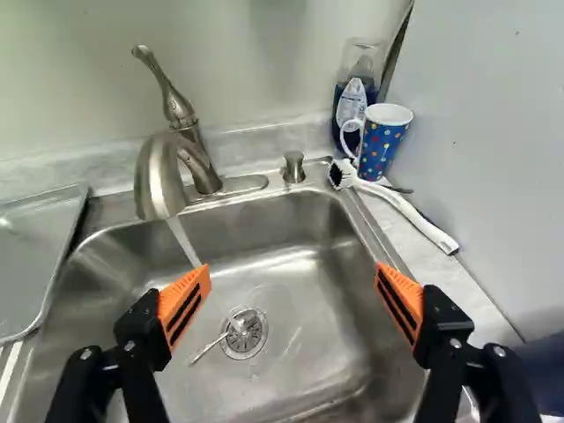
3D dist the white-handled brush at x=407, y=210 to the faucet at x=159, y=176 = 16.1 inches
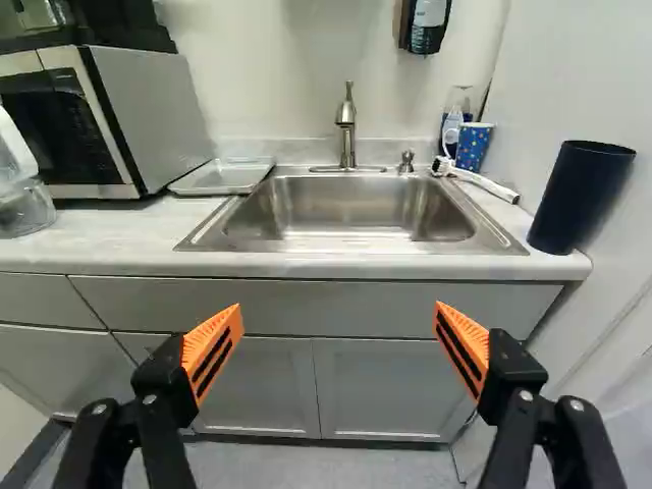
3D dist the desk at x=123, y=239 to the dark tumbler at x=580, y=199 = 31.0 inches
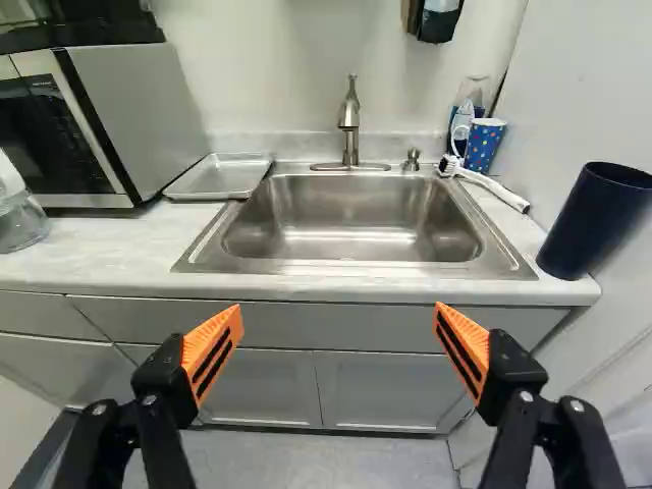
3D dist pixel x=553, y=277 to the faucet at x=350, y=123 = 18.4 inches
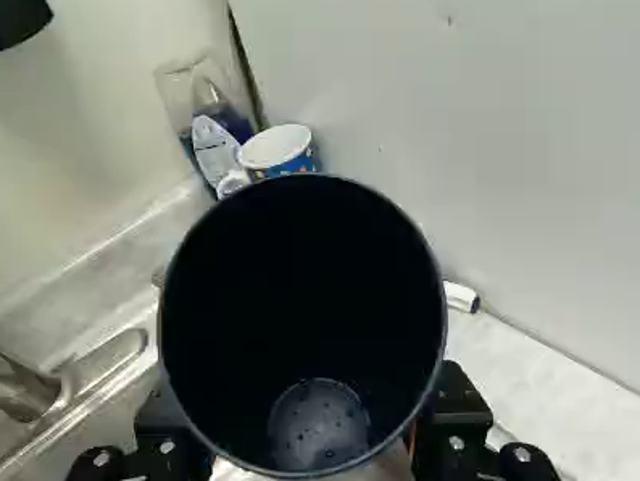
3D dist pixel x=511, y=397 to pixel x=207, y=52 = 19.9 inches
